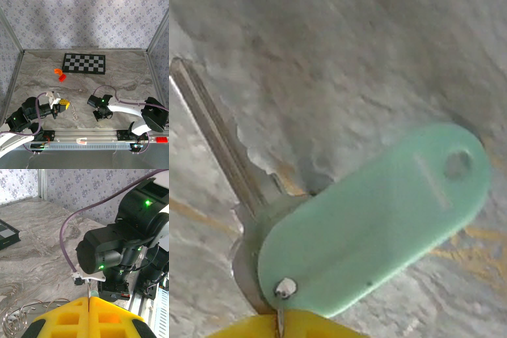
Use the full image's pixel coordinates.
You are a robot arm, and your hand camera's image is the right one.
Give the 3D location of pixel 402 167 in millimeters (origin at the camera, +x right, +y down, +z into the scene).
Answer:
(12, 0, 99)

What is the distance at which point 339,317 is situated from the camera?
0.121m

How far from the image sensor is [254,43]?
8.9 centimetres

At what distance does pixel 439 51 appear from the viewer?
0.092 m

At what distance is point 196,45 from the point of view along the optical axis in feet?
0.291

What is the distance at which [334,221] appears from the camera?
0.329 feet

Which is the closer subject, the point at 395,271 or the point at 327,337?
the point at 327,337

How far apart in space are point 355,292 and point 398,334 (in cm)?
2.6

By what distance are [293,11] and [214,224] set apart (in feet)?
0.157

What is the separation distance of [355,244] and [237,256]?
0.087 ft

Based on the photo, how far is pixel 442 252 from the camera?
113mm

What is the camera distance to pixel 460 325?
124 mm

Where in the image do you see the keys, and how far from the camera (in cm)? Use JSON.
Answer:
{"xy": [376, 226], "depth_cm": 10.1}

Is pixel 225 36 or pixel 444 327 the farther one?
pixel 444 327

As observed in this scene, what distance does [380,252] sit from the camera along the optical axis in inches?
4.05

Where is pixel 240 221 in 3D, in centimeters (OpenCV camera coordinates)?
(-2.1, 1.1, 10.6)

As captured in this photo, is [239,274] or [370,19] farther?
[239,274]

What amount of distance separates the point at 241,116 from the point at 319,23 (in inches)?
0.89
